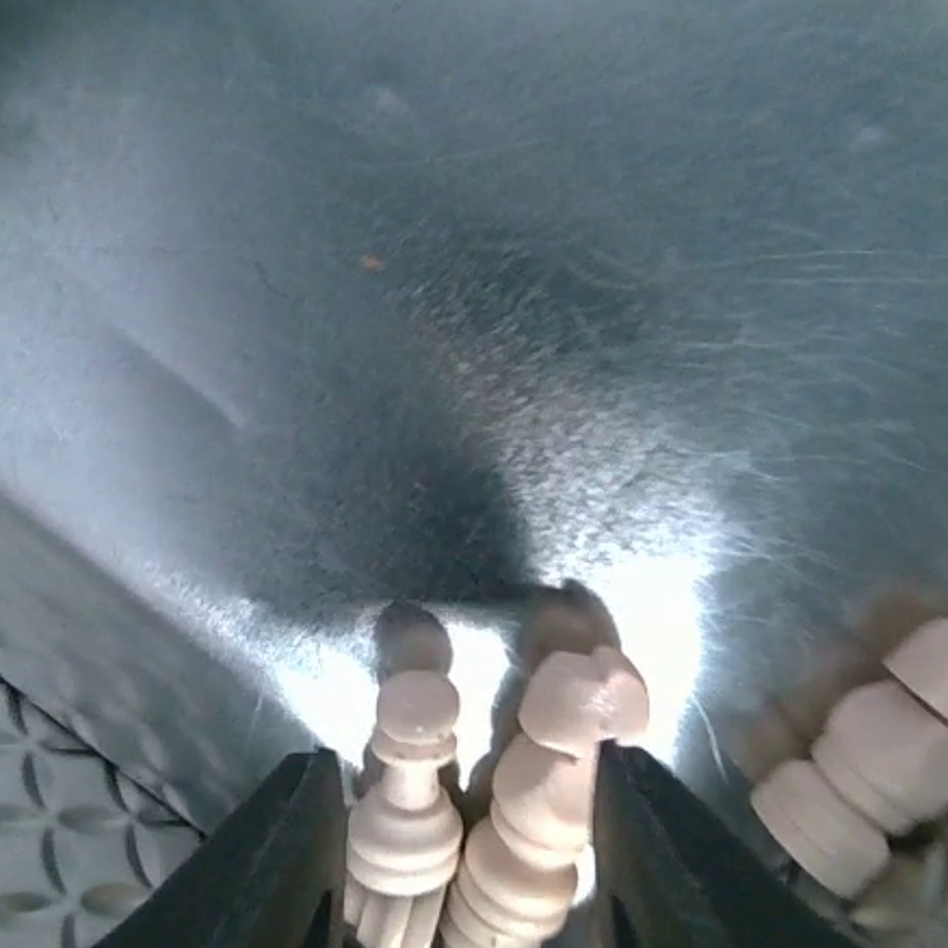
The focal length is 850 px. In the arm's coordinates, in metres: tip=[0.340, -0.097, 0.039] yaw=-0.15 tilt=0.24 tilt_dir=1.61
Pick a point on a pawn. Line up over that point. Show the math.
Pawn: pixel (405, 827)
Where the gripper would land: (479, 692)
Gap right in the image ≈ -0.009 m
Gap up in the image ≈ -0.013 m
Image right, in the arm's axes = (cos(yaw), sin(yaw)) = (cos(-0.15), sin(-0.15)) = (0.989, -0.149)
Image up, in the arm's axes = (-sin(yaw), cos(yaw)) = (0.149, 0.989)
Move = gap right * image right + gap up * image up = -0.009 * (0.989, -0.149) + (-0.013) * (0.149, 0.989) = (-0.011, -0.012) m
Target = tip + move = (0.340, -0.097) + (-0.011, -0.012) = (0.329, -0.109) m
Length of the move = sqrt((-0.011)^2 + (-0.012)^2) = 0.016 m
Lined up before moving (within 0.02 m)? 0.016 < 0.02, so yes
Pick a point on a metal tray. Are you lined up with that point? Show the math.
Metal tray: pixel (224, 310)
Where the gripper would land: (479, 692)
Gap right in the image ≈ -0.034 m
Gap up in the image ≈ 0.055 m
Image right, in the arm's axes = (cos(yaw), sin(yaw)) = (cos(-0.15), sin(-0.15)) = (0.989, -0.149)
Image up, in the arm's axes = (-sin(yaw), cos(yaw)) = (0.149, 0.989)
Move = gap right * image right + gap up * image up = -0.034 * (0.989, -0.149) + 0.055 * (0.149, 0.989) = (-0.025, 0.059) m
Target = tip + move = (0.340, -0.097) + (-0.025, 0.059) = (0.315, -0.038) m
Length of the move = sqrt((-0.025)^2 + 0.059^2) = 0.064 m
Lined up (within 0.02 m)? 0.064 >= 0.02, so no
